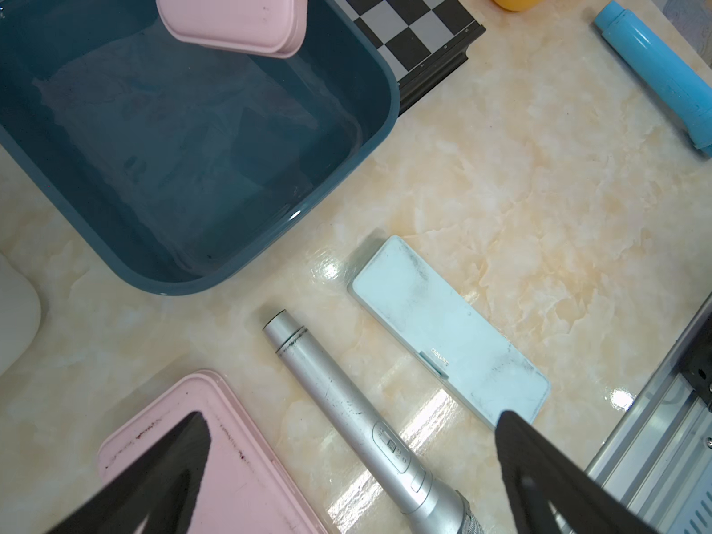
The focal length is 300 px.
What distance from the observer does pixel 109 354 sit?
0.24m

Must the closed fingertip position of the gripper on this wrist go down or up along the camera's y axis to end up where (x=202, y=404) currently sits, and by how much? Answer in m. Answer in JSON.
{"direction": "down", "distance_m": 0.044}

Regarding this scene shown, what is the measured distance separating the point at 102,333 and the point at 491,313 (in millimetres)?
345

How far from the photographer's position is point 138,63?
0.27m

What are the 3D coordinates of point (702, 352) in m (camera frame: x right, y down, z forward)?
(0.373, 0.085, 0.326)

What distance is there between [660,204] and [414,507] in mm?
426

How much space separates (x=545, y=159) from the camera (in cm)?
34.4

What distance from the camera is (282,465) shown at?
24.5cm

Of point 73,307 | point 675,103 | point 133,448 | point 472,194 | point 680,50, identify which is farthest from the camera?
point 680,50

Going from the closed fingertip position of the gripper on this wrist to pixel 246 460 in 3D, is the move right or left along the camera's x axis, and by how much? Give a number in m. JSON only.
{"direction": "left", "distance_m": 0.078}

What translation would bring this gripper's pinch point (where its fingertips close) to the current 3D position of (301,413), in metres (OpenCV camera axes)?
(-0.046, 0.067, 0.160)

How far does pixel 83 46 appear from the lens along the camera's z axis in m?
0.27

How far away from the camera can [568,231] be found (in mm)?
334

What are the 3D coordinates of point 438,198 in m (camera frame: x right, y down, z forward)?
(0.086, -0.067, 0.312)

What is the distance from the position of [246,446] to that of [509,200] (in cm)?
32.9

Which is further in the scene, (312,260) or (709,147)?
(709,147)

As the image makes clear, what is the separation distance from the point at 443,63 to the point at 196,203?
270 mm

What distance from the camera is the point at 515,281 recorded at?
31.3cm

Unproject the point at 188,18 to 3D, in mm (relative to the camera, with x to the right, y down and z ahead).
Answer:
(-97, -135, 170)

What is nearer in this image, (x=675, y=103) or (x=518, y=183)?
(x=518, y=183)

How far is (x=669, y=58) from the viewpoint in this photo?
1.167 feet

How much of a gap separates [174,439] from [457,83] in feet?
1.28

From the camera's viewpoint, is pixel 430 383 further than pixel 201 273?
Yes

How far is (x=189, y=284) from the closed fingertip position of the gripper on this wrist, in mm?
147

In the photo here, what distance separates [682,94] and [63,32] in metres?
0.67

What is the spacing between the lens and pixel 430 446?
0.27 meters

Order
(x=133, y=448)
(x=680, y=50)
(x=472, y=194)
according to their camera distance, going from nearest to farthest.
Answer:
(x=133, y=448) → (x=472, y=194) → (x=680, y=50)
